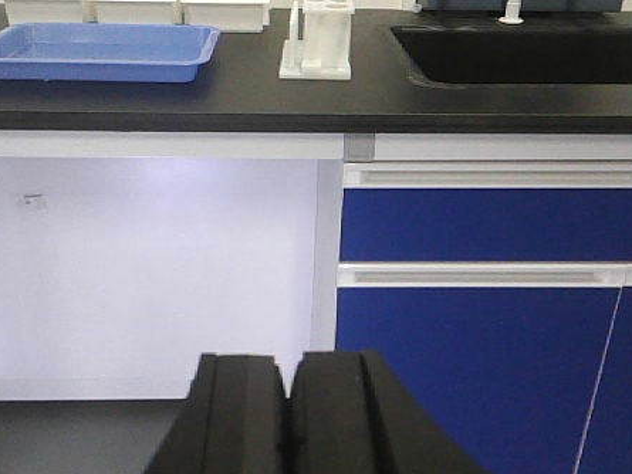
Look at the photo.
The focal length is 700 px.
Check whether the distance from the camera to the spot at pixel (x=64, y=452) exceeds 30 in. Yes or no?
yes
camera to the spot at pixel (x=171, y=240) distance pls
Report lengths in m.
about 1.315 m
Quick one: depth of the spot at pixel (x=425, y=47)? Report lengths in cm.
about 133.5 cm
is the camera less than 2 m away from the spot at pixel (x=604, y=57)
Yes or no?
yes
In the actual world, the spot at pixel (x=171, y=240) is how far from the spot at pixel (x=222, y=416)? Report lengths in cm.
about 124.6 cm
